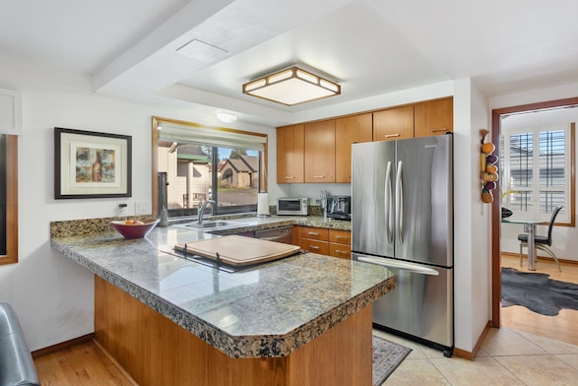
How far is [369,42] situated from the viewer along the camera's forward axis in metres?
2.07

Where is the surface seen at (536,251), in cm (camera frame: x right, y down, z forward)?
(401, 95, 504)

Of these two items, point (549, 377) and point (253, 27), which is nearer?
point (253, 27)

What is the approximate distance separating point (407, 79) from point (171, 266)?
2414 mm

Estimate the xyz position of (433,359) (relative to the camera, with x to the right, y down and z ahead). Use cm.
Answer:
(111, 128, 237)

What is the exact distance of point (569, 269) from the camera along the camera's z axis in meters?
4.73

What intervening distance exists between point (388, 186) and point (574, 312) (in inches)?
98.8

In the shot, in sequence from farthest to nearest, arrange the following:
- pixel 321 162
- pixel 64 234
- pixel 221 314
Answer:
1. pixel 321 162
2. pixel 64 234
3. pixel 221 314

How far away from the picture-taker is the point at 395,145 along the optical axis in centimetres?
265

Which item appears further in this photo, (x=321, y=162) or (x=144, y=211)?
(x=321, y=162)

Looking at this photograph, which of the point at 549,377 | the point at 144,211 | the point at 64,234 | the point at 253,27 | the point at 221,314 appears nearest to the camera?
the point at 221,314

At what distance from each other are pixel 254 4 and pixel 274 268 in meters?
1.20

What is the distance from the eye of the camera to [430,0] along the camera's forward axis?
143 cm

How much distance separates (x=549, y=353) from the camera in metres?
2.44

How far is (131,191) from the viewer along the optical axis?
115 inches

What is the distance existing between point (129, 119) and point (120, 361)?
200cm

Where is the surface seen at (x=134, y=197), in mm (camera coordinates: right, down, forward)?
(-1438, 43, 2942)

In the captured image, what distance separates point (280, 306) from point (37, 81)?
2584 millimetres

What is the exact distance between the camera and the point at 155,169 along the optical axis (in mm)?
3069

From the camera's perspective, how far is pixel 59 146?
2478 millimetres

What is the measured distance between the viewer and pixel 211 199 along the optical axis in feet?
12.2

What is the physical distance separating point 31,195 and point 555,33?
359 cm

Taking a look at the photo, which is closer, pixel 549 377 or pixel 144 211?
pixel 549 377
